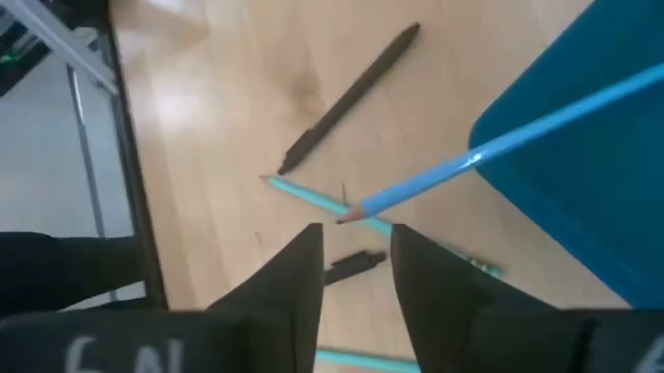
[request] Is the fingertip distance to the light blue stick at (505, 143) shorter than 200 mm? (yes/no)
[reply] Yes.
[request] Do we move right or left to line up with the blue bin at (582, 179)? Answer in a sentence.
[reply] Measured against the claw, the blue bin at (582, 179) lies right.
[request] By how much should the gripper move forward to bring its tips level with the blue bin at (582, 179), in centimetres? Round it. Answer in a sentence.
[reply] The along-axis distance from the fingertips to the blue bin at (582, 179) works out to 7 cm.
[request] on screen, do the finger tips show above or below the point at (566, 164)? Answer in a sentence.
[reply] The finger tips appear below the point at (566, 164) in the picture.
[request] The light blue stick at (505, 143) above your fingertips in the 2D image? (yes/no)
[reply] Yes.
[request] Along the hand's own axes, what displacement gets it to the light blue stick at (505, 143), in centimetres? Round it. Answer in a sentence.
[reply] Using the gripper's own axes, the move from the fingertips to the light blue stick at (505, 143) is 6 cm right, 2 cm up and 4 cm forward.
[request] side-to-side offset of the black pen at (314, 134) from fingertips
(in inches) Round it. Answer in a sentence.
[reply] For the fingers to line up with the black pen at (314, 134), the hand should shift 1 in left.
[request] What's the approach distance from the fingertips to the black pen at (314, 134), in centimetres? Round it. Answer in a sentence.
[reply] The approach-axis offset between the TCP and the black pen at (314, 134) is 16 cm.
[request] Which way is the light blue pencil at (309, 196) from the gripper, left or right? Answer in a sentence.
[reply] Relative to the end effector, the light blue pencil at (309, 196) falls on the left.
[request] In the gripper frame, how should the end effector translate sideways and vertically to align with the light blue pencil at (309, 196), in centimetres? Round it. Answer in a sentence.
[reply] The in-plane displacement from the gripper axis to the light blue pencil at (309, 196) amounts to 3 cm left and 5 cm down.
